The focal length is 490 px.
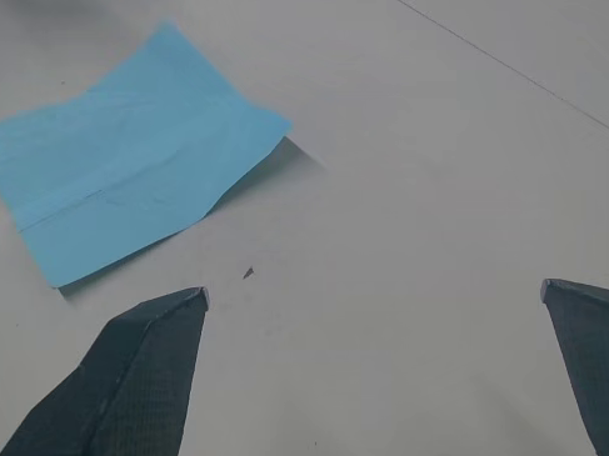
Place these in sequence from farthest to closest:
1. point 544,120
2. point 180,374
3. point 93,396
point 544,120, point 180,374, point 93,396

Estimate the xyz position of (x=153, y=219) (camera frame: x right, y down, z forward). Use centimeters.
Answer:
(-6.7, -0.4, 22.1)

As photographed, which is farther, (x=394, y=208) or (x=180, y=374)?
(x=394, y=208)

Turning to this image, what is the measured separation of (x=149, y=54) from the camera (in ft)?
0.938

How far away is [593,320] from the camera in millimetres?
80

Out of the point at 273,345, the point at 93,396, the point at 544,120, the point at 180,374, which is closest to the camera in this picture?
the point at 93,396

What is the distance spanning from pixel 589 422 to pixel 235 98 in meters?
0.227

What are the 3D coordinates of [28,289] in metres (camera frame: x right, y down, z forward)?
(-0.113, 0.025, 0.205)

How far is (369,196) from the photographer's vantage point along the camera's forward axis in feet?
0.747

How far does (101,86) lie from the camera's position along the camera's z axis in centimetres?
27.1

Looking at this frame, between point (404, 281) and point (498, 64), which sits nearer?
point (404, 281)

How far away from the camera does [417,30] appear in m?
0.307

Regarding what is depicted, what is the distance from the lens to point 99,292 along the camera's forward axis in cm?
20.3

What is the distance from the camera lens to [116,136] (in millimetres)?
251

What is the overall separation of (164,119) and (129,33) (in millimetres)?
83

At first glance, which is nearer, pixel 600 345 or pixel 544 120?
pixel 600 345

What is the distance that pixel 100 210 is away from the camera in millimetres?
224

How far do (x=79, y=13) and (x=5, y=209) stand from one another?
0.494 ft

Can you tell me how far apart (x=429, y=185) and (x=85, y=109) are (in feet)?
0.586

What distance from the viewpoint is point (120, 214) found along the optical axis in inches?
8.78

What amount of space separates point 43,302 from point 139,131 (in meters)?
0.096

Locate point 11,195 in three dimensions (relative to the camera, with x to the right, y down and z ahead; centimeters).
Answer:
(-13.3, -1.5, 23.0)

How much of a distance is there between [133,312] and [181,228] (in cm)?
14.2
